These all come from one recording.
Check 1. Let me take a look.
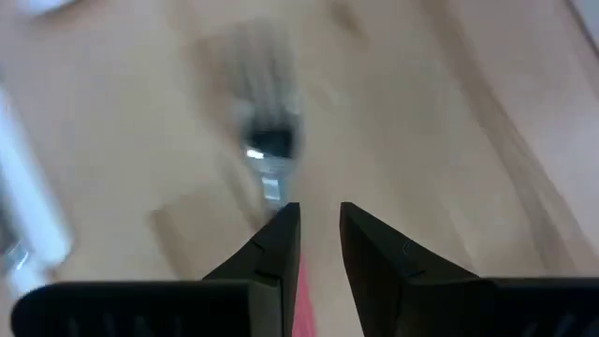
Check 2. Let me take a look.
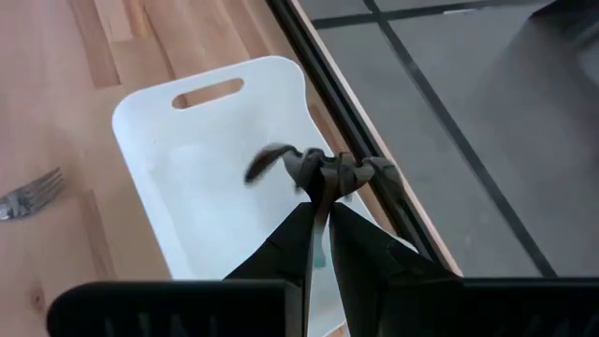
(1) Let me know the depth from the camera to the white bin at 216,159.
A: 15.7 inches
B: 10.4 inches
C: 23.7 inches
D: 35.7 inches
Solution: B
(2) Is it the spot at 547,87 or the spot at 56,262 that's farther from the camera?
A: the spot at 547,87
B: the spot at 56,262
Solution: A
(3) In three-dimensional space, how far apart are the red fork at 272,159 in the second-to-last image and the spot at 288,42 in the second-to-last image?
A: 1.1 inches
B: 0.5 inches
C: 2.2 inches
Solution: C
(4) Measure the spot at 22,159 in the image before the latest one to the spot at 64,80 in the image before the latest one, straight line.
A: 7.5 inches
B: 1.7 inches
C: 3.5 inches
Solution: B
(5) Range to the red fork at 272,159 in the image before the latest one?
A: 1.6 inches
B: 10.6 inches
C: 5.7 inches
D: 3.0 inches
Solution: C
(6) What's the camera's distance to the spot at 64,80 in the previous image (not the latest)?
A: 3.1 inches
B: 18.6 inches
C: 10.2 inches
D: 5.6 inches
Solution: D
